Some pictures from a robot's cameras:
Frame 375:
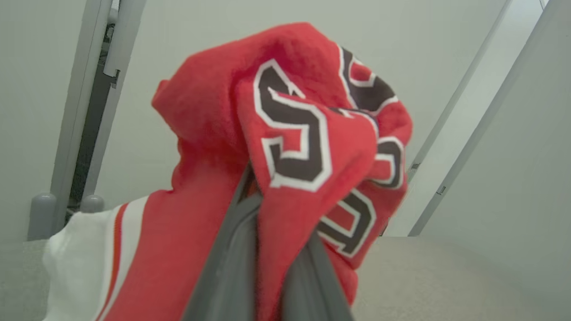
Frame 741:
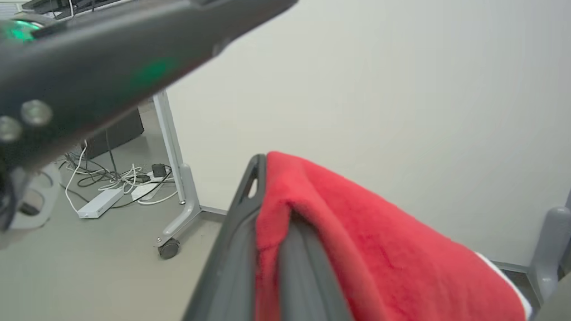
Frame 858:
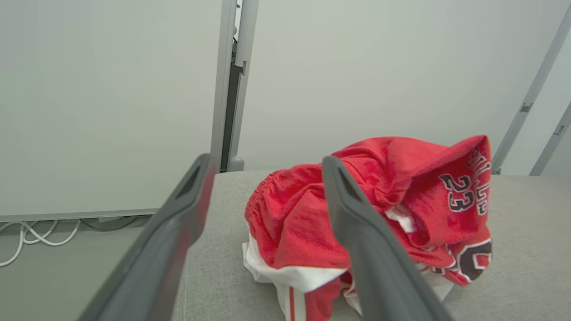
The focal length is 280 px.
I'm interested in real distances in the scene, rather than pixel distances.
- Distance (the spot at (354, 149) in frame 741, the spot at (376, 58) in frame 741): 0.210m
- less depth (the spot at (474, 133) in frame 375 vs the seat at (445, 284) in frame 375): the seat at (445, 284) in frame 375
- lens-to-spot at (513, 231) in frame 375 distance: 0.793m
